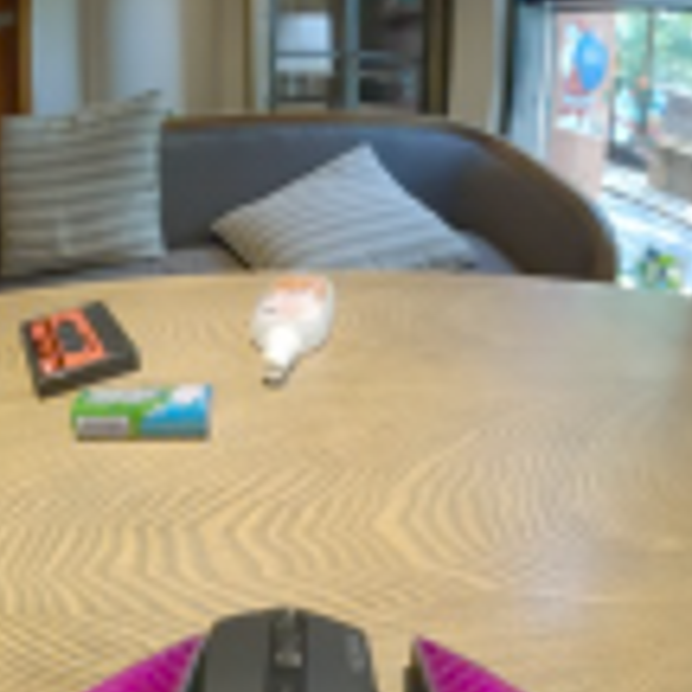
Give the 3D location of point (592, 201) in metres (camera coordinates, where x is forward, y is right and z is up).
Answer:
(1.140, 0.547, 0.340)

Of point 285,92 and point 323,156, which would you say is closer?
point 323,156

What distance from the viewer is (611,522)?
0.890 ft

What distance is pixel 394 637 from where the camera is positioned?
205 millimetres

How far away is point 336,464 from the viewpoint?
305 millimetres

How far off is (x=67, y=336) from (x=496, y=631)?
367mm

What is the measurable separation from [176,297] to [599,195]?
1.588 metres

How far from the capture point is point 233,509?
0.880ft

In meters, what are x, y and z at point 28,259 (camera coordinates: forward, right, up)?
(1.190, -0.751, 0.239)

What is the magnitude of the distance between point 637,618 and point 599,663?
0.036 metres

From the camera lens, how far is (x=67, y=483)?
0.276 meters

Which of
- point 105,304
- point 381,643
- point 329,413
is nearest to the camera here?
point 381,643

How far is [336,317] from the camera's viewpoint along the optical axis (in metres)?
0.485

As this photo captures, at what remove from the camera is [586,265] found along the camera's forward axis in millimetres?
1125

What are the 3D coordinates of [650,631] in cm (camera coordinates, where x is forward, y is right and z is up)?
(20.4, 14.3, -12.2)

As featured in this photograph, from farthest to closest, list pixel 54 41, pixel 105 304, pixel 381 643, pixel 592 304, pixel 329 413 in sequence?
1. pixel 54 41
2. pixel 592 304
3. pixel 105 304
4. pixel 329 413
5. pixel 381 643

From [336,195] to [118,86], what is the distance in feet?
5.305

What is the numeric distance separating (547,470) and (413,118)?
54.03 inches

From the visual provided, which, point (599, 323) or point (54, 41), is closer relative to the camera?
point (599, 323)

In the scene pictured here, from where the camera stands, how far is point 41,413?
33.6 cm

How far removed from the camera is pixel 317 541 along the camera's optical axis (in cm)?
25.2

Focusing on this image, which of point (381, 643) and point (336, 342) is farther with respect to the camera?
point (336, 342)

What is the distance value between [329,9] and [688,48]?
1501 millimetres
